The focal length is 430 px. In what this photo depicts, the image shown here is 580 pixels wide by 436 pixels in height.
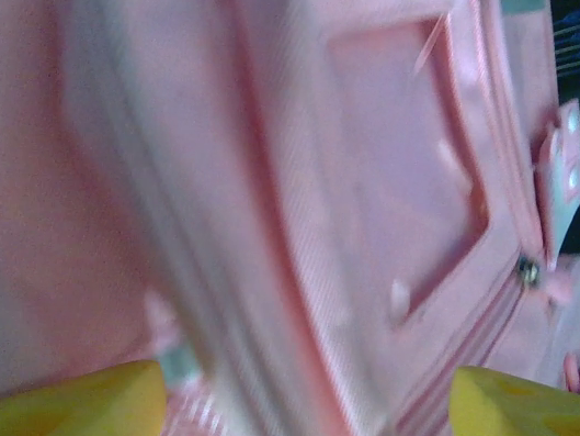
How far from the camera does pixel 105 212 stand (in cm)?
8.4

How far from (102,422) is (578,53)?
0.519 meters

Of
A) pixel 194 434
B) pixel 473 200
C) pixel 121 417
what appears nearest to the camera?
pixel 121 417

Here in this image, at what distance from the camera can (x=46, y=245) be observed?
0.082 meters

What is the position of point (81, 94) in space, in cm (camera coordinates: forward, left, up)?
(7.9, 3.8, 2.2)

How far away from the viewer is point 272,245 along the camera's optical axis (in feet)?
0.286

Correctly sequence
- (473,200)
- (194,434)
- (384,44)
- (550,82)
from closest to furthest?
1. (194,434)
2. (384,44)
3. (473,200)
4. (550,82)

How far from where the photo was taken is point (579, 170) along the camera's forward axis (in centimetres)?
24.9

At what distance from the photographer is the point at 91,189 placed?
8.4 cm

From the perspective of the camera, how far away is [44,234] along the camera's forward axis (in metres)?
0.082

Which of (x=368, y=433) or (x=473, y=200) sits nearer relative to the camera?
(x=368, y=433)

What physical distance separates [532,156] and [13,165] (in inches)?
8.17

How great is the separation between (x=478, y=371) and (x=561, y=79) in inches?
20.42

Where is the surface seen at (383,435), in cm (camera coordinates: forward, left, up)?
(10.3, -2.3, -5.4)

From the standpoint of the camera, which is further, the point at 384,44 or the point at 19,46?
the point at 384,44

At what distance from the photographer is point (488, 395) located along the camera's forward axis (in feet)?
0.242

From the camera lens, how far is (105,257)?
86mm

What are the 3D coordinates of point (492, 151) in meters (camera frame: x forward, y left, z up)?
(0.160, -0.077, 0.025)

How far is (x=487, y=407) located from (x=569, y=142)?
0.210m

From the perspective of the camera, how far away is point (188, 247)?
79mm

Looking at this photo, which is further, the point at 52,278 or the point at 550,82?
the point at 550,82

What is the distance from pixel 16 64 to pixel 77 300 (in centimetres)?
4.5

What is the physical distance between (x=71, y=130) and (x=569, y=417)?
3.98 inches
